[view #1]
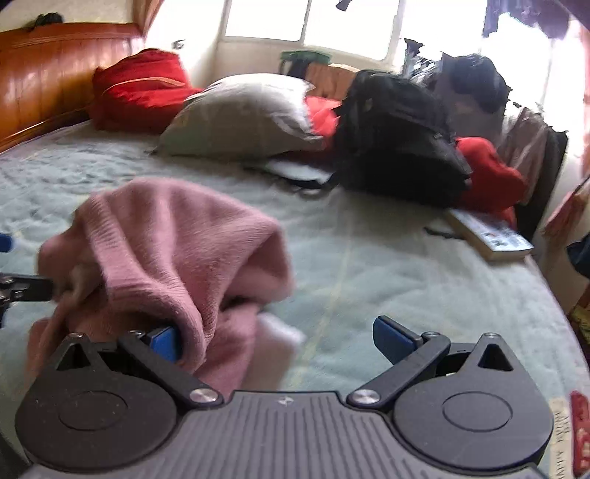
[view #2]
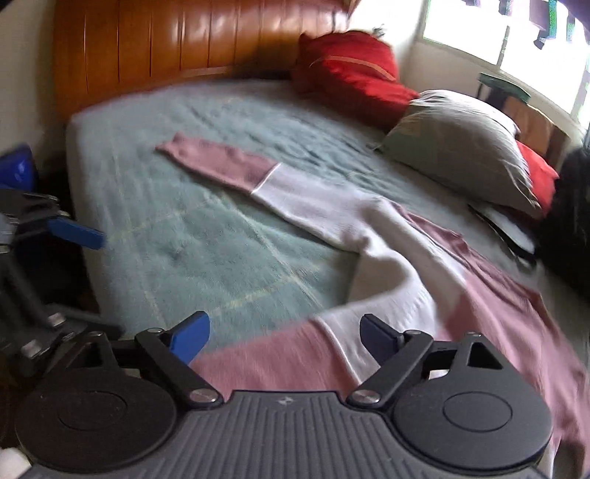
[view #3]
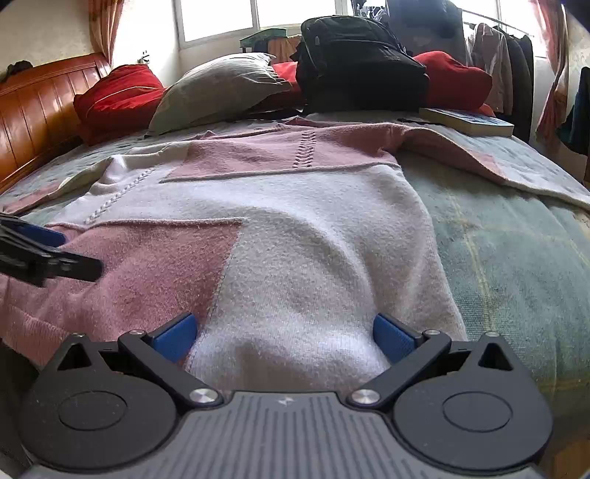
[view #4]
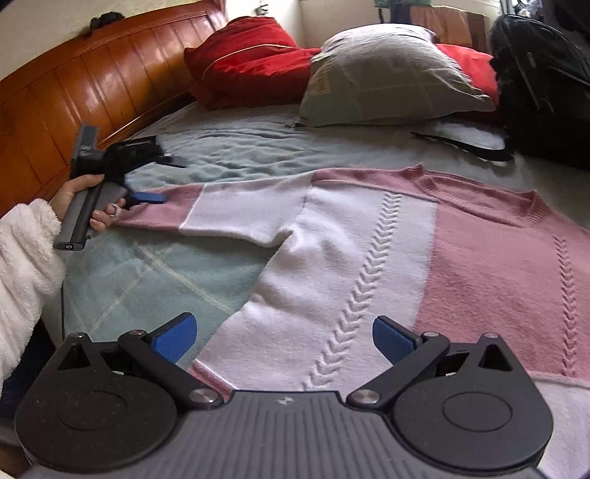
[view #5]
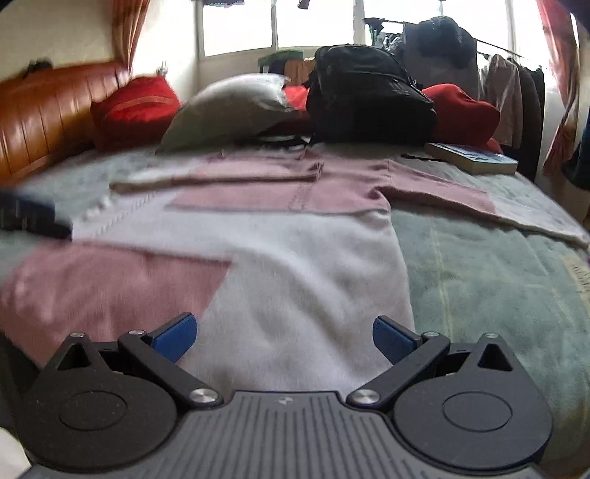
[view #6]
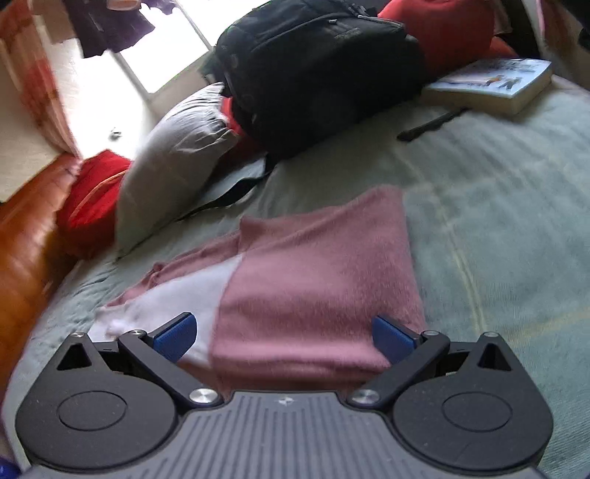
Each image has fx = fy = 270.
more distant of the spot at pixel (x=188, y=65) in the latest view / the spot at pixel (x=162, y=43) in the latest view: spot at pixel (x=188, y=65) in the latest view
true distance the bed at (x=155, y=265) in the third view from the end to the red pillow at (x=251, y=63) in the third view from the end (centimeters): 79.4
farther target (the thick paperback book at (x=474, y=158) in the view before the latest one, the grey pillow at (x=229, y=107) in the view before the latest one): grey pillow
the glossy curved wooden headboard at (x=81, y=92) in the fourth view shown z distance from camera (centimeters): 68.8
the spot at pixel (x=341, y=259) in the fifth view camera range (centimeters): 22.7
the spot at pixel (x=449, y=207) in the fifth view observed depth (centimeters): 31.6
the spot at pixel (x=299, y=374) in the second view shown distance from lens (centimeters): 19.2
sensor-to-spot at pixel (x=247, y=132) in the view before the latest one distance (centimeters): 73.5
